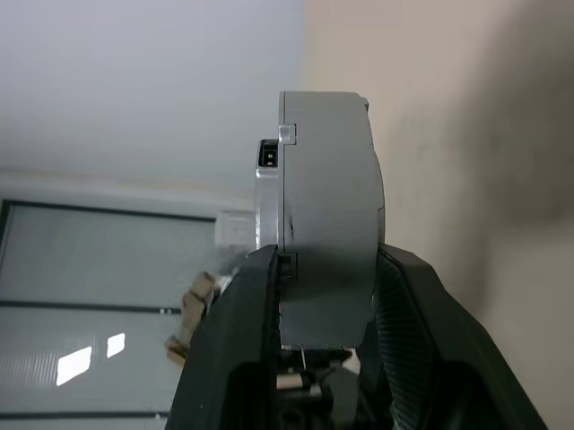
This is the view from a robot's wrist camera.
the point at (253, 311) depth from viewpoint (inches): 3
the point at (359, 274) depth from viewpoint (inches): 4
the point at (351, 204) depth from viewpoint (inches): 4
the point at (309, 311) depth from viewpoint (inches): 4
the point at (222, 313) depth from viewpoint (inches): 3
